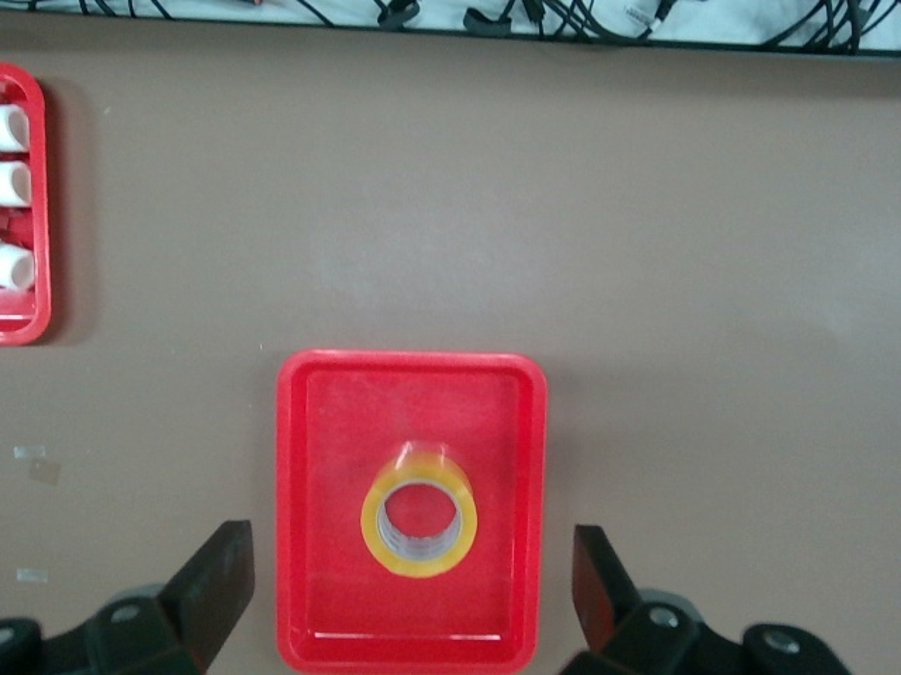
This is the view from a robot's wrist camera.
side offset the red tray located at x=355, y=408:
Left 87 mm.
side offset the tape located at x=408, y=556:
Left 30 mm.
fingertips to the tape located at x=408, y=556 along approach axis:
349 mm.
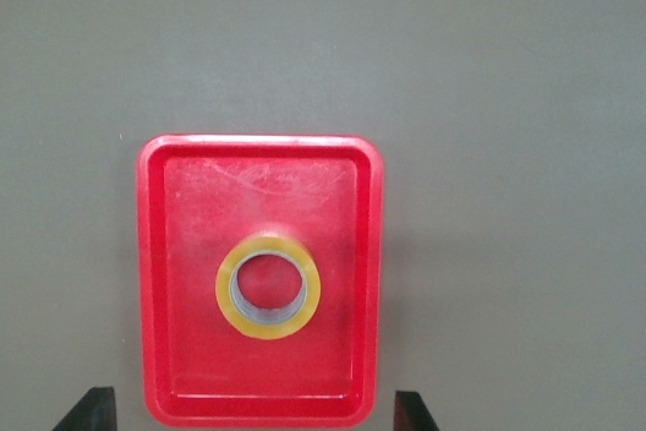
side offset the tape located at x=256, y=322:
Left 23 mm.
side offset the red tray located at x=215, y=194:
Left 70 mm.
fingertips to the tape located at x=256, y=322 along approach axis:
339 mm.
